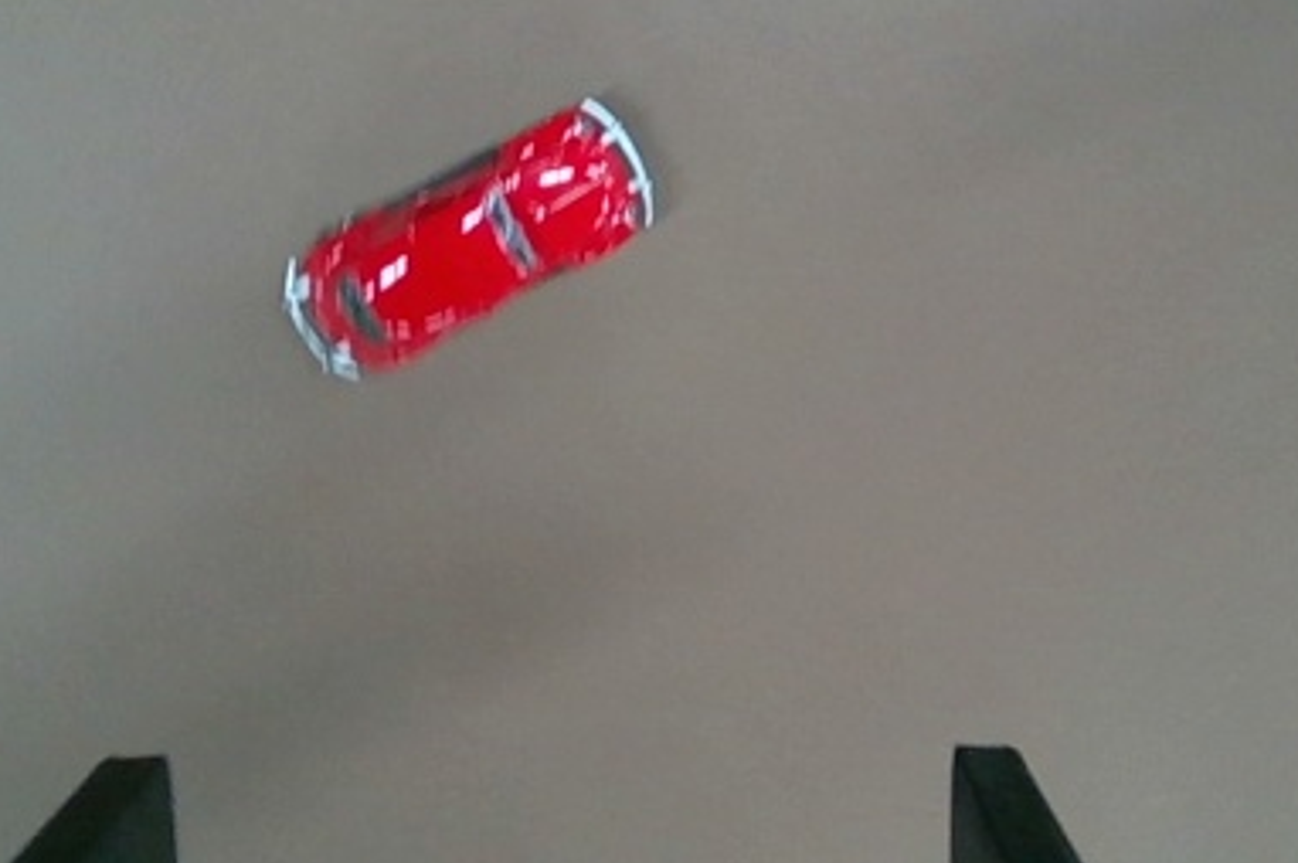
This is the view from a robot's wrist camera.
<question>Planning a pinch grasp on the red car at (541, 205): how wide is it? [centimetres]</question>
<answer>Roughly 4.4cm.</answer>
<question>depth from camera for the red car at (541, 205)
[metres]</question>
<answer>Roughly 0.397m.</answer>
